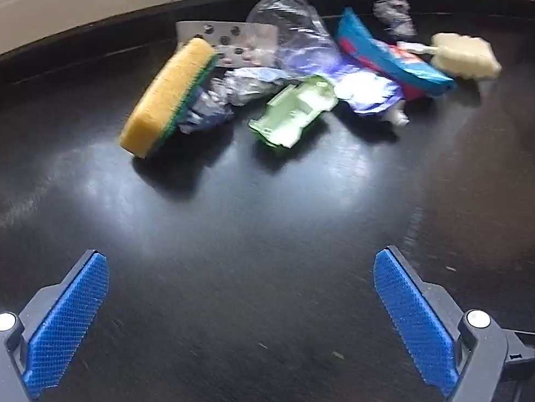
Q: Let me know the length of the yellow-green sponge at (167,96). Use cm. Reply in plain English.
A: Taking its longest dimension, the yellow-green sponge at (167,96) measures about 11 centimeters.
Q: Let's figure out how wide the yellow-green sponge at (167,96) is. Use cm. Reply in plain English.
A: From the image, the width of the yellow-green sponge at (167,96) is estimated at 3 centimeters.
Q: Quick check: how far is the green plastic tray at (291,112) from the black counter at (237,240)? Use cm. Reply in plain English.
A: A string stretched from the green plastic tray at (291,112) to the black counter at (237,240) would measure 11 centimeters.
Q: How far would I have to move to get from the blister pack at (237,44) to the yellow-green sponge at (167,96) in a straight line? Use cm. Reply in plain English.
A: Taking depth into account, the blister pack at (237,44) and the yellow-green sponge at (167,96) are 15 centimeters apart.
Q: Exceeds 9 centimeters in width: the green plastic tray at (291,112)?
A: No
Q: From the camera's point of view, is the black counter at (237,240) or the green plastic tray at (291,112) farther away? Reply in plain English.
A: Measured from the camera, the farther of the green plastic tray at (291,112) and the black counter at (237,240) is the green plastic tray.
